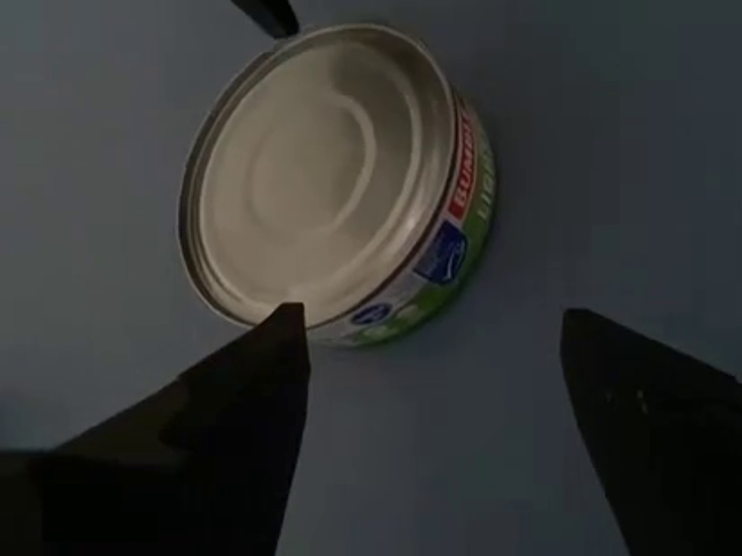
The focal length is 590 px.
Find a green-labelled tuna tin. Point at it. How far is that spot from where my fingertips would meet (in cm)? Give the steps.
Where the fingertips would meet: at (447, 339), depth ≈ 11.0 cm
Green-labelled tuna tin: at (339, 188), depth ≈ 13.6 cm
Ahead = object depth − fingertip depth = 13.6 − 11.0 = 2.6 cm
Right of the fingertips ≈ -2.3 cm
Down from the fingertips ≈ -3.1 cm
Total distance = √(ahead² + right² + down²) = √(2.6² + (-2.3)² + (-3.1)²) = 4.7 cm
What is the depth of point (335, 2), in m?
0.212
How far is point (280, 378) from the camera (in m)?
0.085
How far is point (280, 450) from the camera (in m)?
0.087
